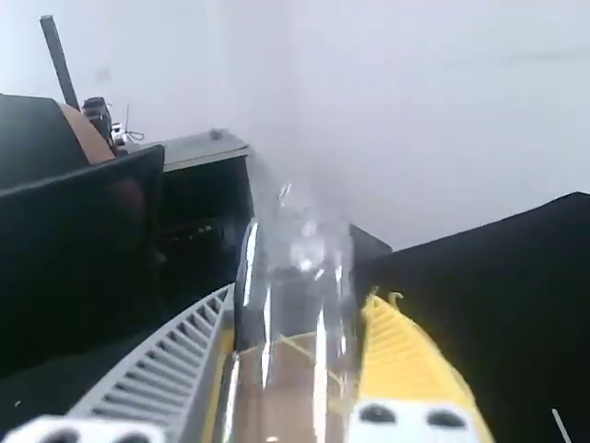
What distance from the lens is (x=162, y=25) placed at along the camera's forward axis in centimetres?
160.4

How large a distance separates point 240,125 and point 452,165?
3.562 ft

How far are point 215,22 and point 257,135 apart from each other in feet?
1.52

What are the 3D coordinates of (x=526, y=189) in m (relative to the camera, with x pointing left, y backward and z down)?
(-0.427, -0.743, -0.046)

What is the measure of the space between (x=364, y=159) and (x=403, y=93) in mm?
244

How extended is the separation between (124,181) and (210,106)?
1.08 meters

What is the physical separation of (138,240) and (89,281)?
10.5 cm

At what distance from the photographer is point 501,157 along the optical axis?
0.77 meters

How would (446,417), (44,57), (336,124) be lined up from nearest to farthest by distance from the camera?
(446,417)
(336,124)
(44,57)

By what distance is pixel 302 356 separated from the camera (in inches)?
4.45

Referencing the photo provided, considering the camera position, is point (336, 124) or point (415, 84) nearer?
point (415, 84)

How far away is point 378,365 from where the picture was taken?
0.09m

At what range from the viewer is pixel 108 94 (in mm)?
1617

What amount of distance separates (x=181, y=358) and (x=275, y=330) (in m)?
0.03

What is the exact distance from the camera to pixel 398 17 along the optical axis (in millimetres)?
885

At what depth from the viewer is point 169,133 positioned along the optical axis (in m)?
1.71

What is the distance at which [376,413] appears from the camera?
0.08 meters

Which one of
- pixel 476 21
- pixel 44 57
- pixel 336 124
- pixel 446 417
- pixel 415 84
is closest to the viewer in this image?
pixel 446 417

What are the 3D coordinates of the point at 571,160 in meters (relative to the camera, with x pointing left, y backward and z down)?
(-0.448, -0.657, -0.087)

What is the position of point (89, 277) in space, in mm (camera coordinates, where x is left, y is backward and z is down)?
(336, -727, 107)

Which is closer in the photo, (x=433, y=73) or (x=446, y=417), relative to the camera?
(x=446, y=417)

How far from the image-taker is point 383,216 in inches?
45.11

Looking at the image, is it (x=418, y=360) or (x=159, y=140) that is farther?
(x=159, y=140)
